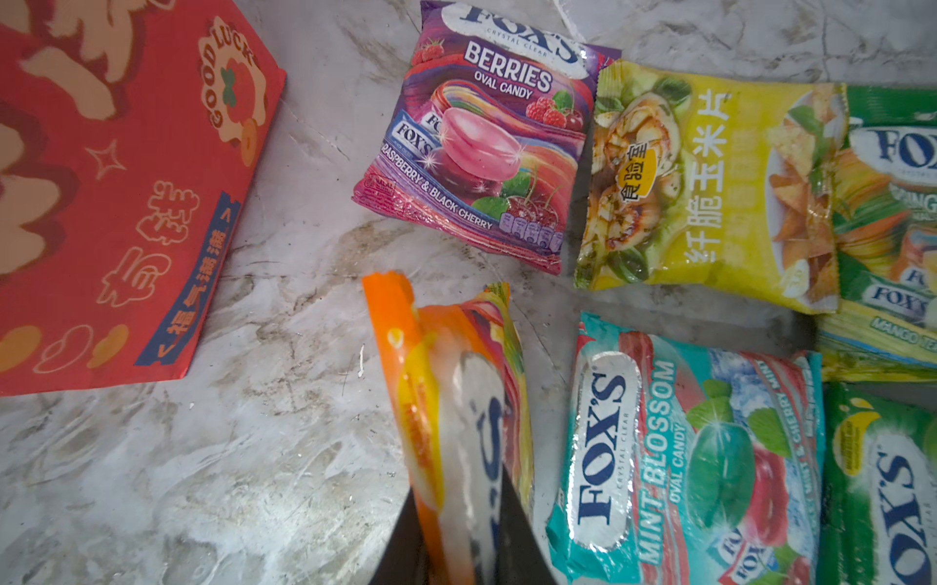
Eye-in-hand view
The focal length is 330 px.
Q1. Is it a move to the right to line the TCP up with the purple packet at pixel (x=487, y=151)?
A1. yes

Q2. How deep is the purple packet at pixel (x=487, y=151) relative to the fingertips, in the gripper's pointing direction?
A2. about 14.7 cm

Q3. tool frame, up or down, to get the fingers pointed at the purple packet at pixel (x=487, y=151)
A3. up

